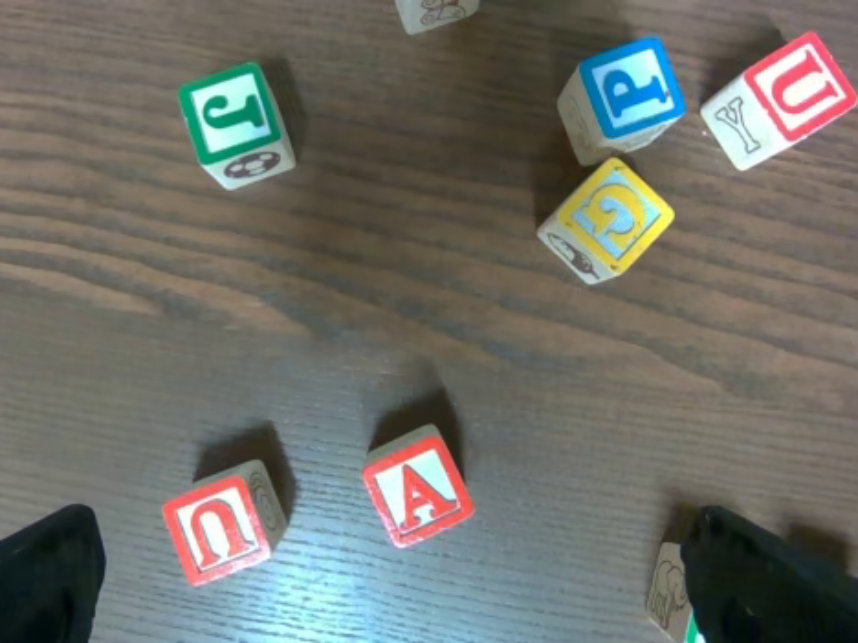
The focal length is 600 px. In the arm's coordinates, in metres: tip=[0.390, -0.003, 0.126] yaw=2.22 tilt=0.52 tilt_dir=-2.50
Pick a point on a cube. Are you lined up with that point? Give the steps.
Cube: pixel (413, 495)
Spot straight below the gripper: (384, 448)
Gap right in the picture ≈ 0.010 m
Gap up in the picture ≈ -0.014 m
Picture right, in the arm's axes = (cos(yaw), sin(yaw)) = (cos(2.22), sin(2.22)) = (-0.605, 0.797)
Picture up, in the arm's axes = (-sin(yaw), cos(yaw)) = (-0.797, -0.605)
Move = gap right × picture right + gap up × picture up = 0.010 × (-0.605, 0.797) + (-0.014) × (-0.797, -0.605) = (0.005, 0.016) m
Target = tip + move = (0.390, -0.003) + (0.005, 0.016) = (0.395, 0.013) m
Length of the move = √(0.005² + 0.016²) = 0.017 m
Lined up (within 0.02 m)? 0.017 < 0.02, so yes
